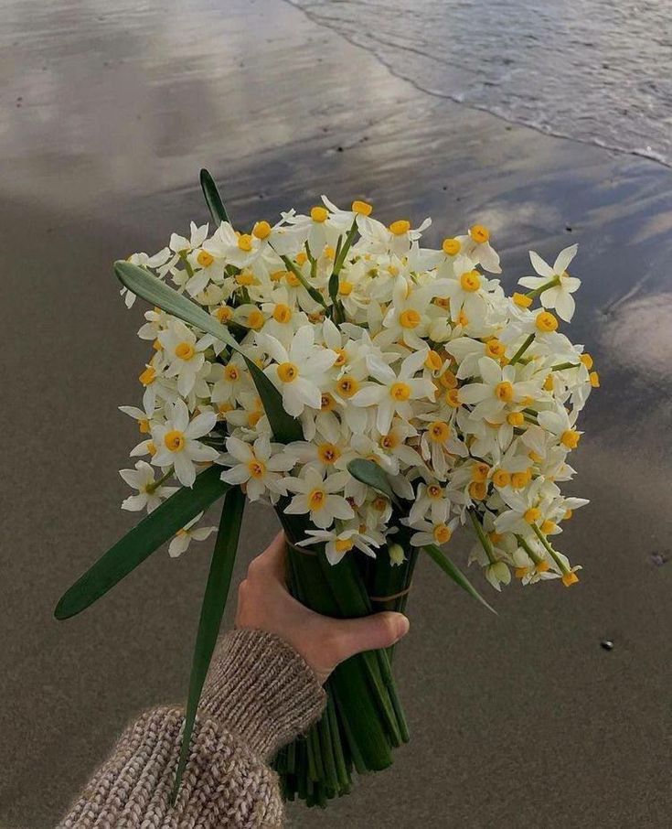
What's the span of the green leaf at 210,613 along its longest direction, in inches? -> 8 in.
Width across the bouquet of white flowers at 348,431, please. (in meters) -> 0.26 m.
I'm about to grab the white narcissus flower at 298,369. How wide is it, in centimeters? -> 4 cm.
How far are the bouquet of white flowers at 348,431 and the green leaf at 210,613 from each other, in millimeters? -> 153 mm.
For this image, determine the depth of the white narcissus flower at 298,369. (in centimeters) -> 65 cm.
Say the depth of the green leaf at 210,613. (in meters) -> 0.72 m.
